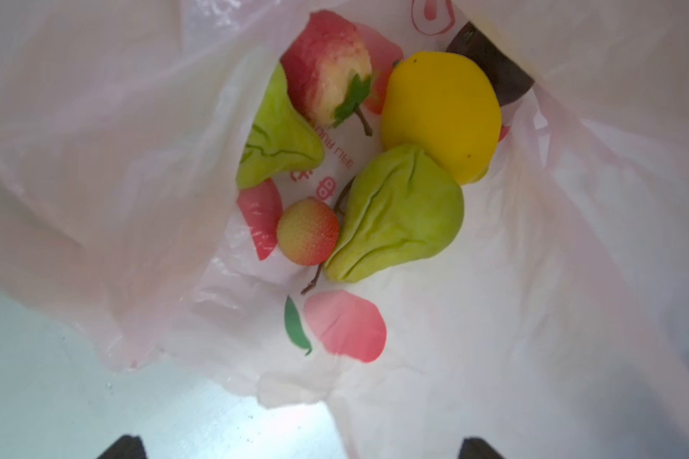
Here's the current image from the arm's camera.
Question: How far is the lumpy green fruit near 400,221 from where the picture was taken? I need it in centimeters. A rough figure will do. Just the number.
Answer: 20

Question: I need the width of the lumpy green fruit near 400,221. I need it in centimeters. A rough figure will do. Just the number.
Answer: 7

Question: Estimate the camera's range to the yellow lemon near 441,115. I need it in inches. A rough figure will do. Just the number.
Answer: 8

